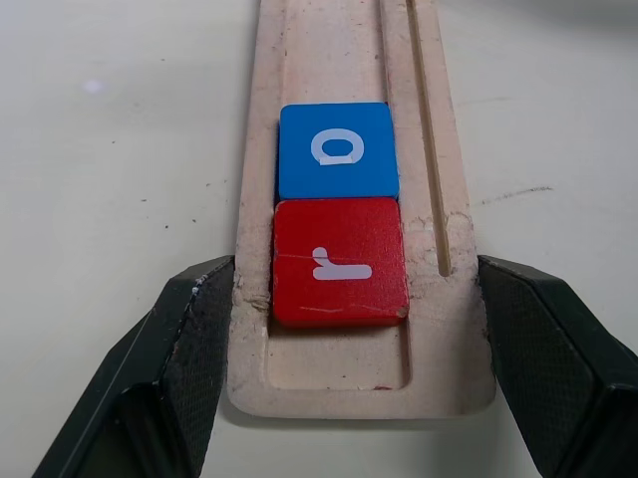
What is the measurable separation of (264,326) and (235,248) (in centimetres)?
2.6

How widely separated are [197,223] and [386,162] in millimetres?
54

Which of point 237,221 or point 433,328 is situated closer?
point 433,328

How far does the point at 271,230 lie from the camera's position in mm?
98

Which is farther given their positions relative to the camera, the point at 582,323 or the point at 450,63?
the point at 450,63

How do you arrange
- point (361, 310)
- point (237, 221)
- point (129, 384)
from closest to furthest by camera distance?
1. point (129, 384)
2. point (361, 310)
3. point (237, 221)

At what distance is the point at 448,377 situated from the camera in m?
0.083

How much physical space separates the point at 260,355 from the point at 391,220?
0.043 meters

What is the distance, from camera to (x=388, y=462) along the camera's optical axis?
8.3 cm

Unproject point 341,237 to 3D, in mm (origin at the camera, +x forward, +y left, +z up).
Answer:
(91, -5, 1)

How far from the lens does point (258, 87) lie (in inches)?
4.68

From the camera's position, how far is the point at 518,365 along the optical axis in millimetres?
79

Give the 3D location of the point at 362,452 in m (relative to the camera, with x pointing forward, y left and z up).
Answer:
(0.084, -0.009, -0.046)

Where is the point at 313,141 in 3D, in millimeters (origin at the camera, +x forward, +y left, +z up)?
(103, 1, 26)

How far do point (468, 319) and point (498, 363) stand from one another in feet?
0.039

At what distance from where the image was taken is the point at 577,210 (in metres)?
0.101

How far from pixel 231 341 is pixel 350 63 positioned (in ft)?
0.300

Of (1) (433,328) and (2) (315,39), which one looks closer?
(1) (433,328)

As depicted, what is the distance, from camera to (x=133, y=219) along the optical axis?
0.361 ft

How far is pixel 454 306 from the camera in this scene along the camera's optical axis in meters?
0.090

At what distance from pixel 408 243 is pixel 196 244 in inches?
2.20

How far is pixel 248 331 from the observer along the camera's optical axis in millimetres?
90

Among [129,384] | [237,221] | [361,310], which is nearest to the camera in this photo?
[129,384]
